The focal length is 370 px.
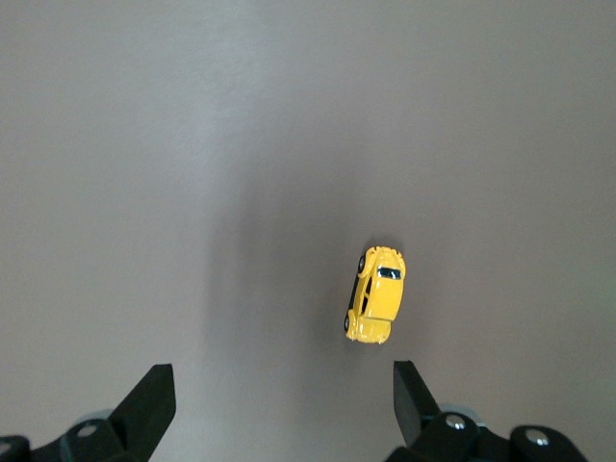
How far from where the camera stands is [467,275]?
425 millimetres

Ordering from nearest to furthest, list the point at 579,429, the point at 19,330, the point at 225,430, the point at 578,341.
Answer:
the point at 19,330, the point at 225,430, the point at 578,341, the point at 579,429

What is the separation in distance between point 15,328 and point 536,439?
445 mm

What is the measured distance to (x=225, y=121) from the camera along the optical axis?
35.3 centimetres

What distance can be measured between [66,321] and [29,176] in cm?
14.6

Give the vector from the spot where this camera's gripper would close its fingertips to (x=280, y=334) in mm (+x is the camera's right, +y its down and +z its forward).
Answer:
(-22, 52, 244)

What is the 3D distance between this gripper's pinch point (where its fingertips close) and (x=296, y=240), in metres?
0.23

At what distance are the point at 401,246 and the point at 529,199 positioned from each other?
15.6cm

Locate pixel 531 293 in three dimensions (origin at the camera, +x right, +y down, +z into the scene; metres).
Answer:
(0.265, 0.072, 0.442)

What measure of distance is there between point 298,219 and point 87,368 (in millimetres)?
270

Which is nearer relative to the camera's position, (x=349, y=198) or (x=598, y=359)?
(x=349, y=198)

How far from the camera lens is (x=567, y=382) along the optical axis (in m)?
0.48

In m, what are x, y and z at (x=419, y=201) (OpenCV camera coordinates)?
(0.116, -0.033, 0.398)

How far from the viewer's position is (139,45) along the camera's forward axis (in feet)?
1.08

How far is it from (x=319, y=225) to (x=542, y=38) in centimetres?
29.8

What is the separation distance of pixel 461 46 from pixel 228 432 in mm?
485

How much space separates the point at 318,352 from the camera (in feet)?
1.38

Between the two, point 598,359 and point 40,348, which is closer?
point 40,348

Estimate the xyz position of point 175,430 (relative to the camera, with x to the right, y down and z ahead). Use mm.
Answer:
(-151, 222, 414)

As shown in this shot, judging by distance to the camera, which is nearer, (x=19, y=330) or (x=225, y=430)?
(x=19, y=330)

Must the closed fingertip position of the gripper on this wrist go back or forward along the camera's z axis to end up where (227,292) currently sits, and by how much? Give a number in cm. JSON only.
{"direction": "forward", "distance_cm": 22.5}

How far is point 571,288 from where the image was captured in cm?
44.8

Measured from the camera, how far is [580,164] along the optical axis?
1.360 ft

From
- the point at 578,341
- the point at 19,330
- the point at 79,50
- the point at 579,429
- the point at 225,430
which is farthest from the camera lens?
the point at 579,429

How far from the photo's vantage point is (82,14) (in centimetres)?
31.8

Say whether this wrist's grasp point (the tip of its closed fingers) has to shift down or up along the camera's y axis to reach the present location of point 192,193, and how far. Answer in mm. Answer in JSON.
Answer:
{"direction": "up", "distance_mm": 97}

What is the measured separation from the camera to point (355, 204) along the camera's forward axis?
0.39 meters
